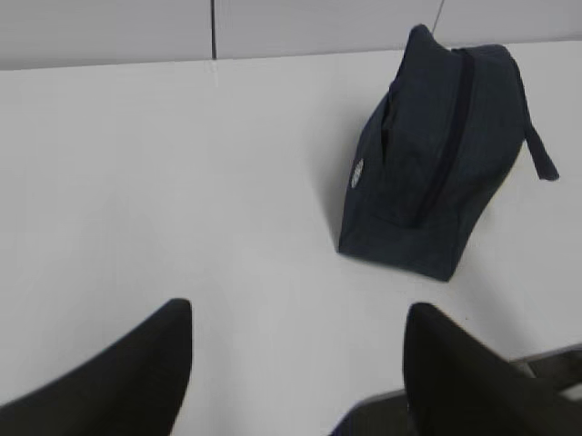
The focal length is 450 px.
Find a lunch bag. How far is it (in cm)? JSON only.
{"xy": [437, 159], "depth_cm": 34.6}
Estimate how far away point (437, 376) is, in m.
0.097
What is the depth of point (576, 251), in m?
0.491
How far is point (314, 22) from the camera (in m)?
0.726
